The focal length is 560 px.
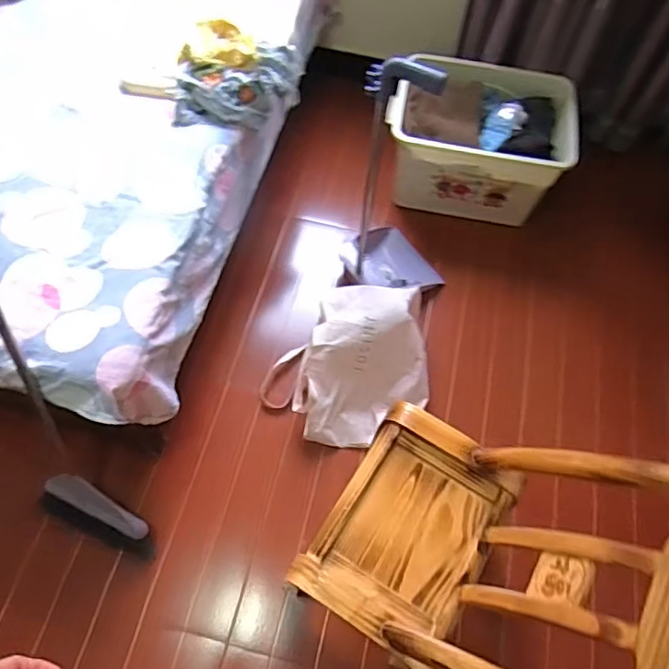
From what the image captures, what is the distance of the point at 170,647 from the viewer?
1.164 meters

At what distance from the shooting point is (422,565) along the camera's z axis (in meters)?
0.956

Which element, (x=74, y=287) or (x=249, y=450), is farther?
(x=249, y=450)

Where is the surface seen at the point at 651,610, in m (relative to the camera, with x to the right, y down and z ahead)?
(0.359, 0.313, 0.631)

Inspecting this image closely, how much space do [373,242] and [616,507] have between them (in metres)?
0.902

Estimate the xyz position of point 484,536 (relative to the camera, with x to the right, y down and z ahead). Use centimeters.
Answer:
(25.8, 34.9, 96.1)

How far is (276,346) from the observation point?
1478 mm

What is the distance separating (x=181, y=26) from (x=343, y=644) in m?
1.425

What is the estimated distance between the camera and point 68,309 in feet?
3.392

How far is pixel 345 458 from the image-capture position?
1.346 m

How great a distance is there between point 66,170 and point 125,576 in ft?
2.880

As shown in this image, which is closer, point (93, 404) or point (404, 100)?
point (93, 404)

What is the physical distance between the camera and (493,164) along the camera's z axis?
1.452 metres

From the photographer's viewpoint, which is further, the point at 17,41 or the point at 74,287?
the point at 17,41

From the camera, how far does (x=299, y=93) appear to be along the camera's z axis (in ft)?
5.000

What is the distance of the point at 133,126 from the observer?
1229mm

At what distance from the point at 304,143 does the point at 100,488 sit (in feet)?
3.467

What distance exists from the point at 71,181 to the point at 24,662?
0.965 metres

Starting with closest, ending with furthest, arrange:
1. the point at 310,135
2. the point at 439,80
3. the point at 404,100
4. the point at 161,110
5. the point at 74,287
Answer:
the point at 439,80
the point at 74,287
the point at 161,110
the point at 404,100
the point at 310,135

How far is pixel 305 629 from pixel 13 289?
90.6 centimetres

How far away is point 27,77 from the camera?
127.6 centimetres

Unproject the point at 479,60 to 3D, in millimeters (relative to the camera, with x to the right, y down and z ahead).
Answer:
(395, -745, 1514)

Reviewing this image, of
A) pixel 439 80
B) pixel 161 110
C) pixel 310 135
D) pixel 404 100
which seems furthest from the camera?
pixel 310 135
